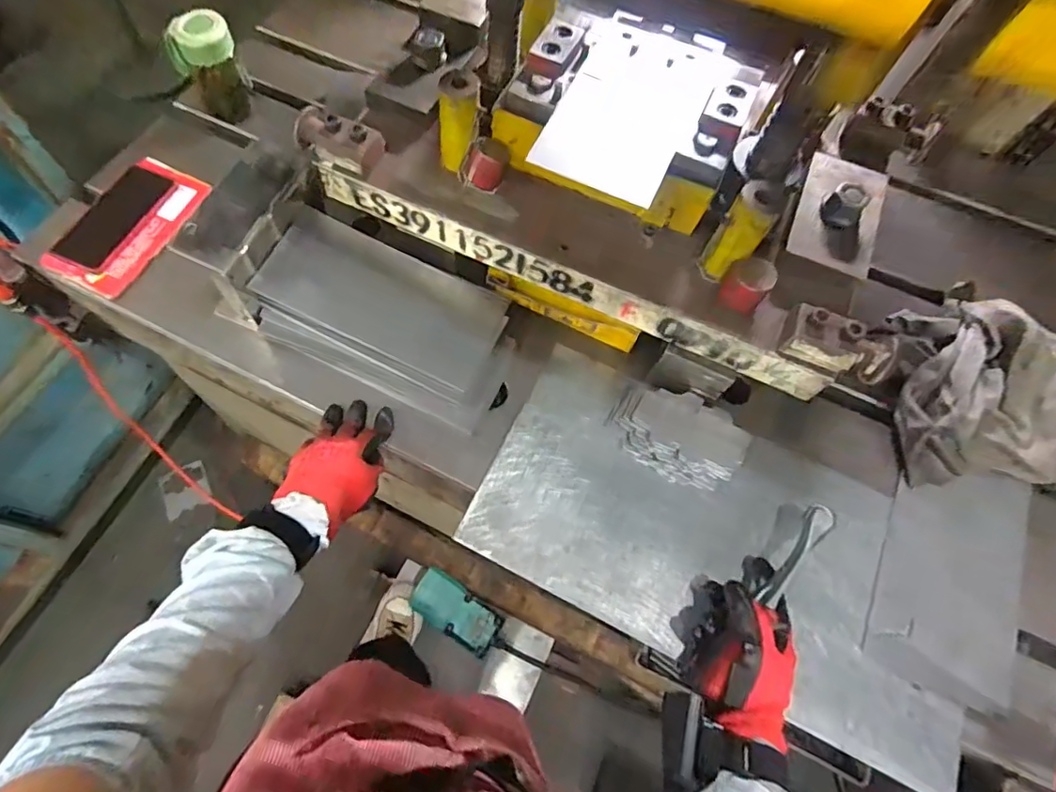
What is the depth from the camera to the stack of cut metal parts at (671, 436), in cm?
60.5
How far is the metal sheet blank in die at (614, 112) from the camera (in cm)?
54.4
